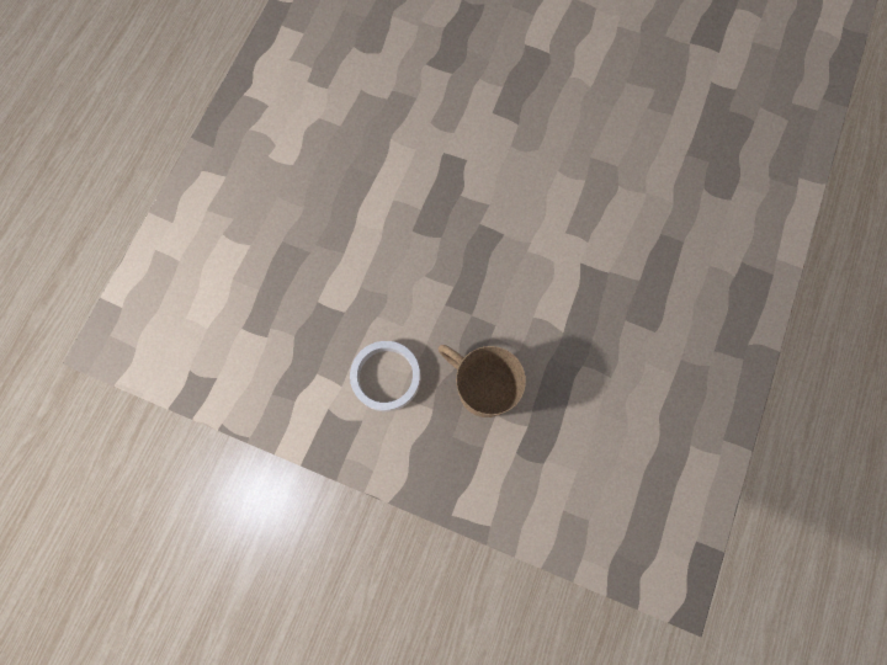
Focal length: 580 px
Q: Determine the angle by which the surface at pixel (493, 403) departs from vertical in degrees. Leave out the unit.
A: 90
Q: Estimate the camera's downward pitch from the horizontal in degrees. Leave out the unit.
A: 76
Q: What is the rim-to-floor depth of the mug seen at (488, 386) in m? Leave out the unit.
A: 0.082
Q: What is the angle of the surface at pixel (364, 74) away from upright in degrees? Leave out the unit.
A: 90
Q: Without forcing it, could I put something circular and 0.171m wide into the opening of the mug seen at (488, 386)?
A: no
